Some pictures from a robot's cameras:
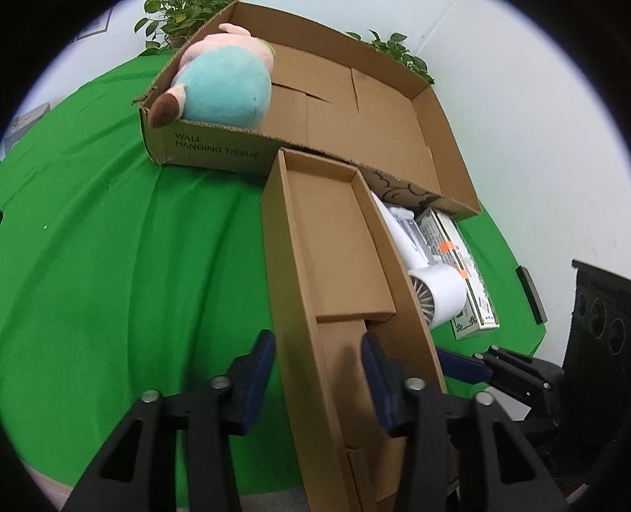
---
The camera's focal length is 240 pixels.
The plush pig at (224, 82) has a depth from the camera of 0.130 m.
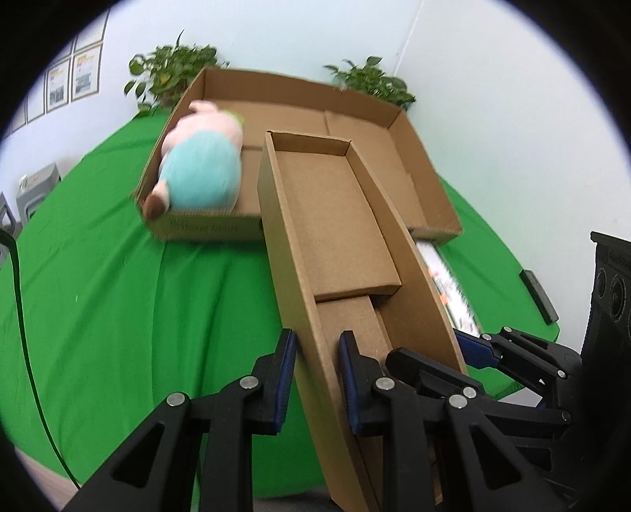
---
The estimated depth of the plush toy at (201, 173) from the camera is 0.199 m.
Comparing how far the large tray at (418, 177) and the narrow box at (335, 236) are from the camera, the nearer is the narrow box.
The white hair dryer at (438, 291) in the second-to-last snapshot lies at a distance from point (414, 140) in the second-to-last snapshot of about 0.349 m.
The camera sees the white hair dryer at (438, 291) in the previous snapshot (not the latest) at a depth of 0.173 m.
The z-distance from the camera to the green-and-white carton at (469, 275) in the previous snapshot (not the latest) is 0.248 m.
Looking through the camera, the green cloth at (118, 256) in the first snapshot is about 0.137 m away.
